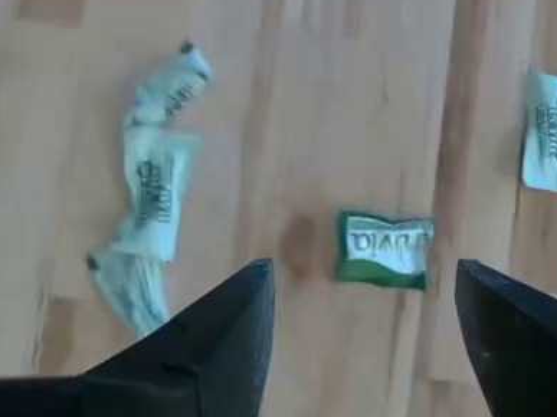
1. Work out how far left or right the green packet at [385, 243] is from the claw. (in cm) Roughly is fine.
I'd say 2 centimeters right.
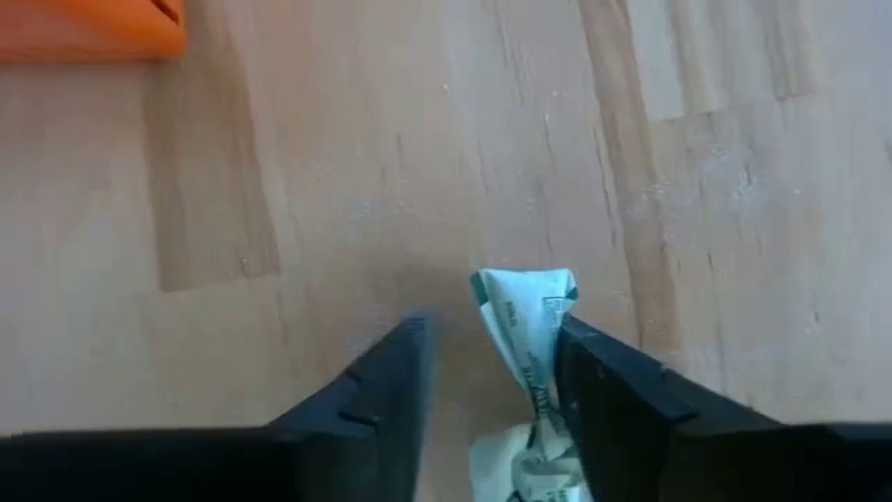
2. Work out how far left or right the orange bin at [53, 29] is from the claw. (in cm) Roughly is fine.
I'd say 9 centimeters left.
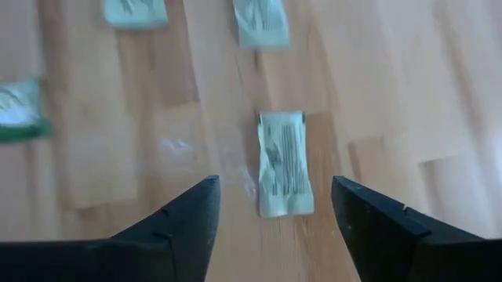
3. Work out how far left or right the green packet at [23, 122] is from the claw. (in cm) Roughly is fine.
I'd say 14 centimeters left.
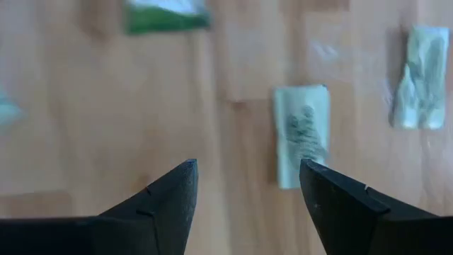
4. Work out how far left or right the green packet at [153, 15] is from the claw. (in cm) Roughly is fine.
I'd say 5 centimeters left.
